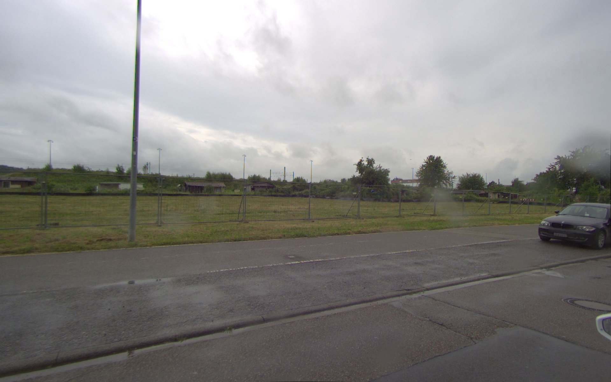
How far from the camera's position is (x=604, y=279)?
19.6 feet

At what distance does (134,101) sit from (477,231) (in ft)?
40.1

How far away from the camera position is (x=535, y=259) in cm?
758

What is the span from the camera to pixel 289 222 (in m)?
12.2

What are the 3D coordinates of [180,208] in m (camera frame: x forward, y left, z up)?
(18.22, 7.42, -0.88)

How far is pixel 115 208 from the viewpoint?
1693 centimetres

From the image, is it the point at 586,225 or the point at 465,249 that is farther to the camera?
the point at 586,225

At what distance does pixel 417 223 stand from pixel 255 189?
6340 centimetres

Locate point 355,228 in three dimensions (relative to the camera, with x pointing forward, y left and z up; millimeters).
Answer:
(11721, -1795, -1274)

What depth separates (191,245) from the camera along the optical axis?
786 cm

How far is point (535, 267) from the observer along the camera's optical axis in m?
6.88

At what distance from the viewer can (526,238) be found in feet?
35.4

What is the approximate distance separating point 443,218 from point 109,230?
46.3 feet

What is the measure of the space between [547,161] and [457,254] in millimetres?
79577

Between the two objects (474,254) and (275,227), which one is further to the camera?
(275,227)

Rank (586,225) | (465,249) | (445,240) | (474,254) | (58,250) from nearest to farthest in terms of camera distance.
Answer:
(58,250) → (474,254) → (465,249) → (445,240) → (586,225)

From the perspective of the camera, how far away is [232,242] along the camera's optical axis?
838cm

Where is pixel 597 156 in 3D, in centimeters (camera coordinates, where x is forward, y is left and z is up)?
(6170, -5696, 702)

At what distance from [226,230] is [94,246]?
3583 millimetres

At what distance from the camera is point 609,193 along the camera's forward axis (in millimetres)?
48389

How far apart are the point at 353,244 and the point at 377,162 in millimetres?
54450

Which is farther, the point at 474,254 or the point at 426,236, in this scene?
the point at 426,236

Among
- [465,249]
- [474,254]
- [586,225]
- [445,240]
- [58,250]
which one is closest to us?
[58,250]
